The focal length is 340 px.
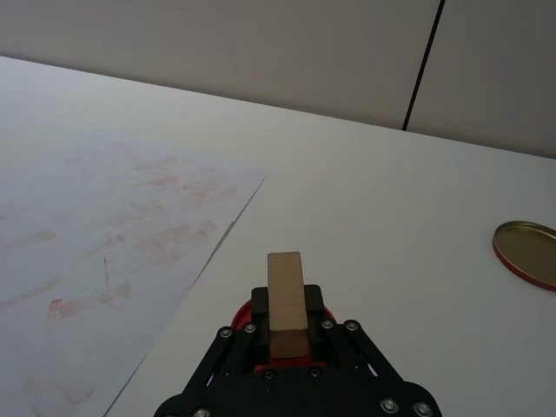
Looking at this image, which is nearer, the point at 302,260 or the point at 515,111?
the point at 302,260

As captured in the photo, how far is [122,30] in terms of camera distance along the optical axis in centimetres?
44.4

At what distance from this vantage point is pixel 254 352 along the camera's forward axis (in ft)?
0.47

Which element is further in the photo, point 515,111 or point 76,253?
point 515,111

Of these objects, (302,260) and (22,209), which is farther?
(22,209)

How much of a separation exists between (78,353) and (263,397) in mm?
147

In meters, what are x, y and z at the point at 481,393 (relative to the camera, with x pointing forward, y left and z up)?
(0.186, -0.113, -0.102)

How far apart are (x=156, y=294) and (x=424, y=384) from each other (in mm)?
172

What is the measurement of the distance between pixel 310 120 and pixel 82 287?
0.29 m

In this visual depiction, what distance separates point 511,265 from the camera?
0.25m

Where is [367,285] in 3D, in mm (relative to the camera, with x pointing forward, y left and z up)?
(239, -63, -54)

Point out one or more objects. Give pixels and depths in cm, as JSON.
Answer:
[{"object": "wooden stamp", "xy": [286, 300], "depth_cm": 16.7}]

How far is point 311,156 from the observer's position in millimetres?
350

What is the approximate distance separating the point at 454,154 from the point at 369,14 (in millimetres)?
167

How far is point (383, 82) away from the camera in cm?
37.4

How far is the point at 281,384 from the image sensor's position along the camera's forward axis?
10.7 centimetres

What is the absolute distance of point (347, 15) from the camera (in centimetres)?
34.5

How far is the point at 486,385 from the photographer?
189mm
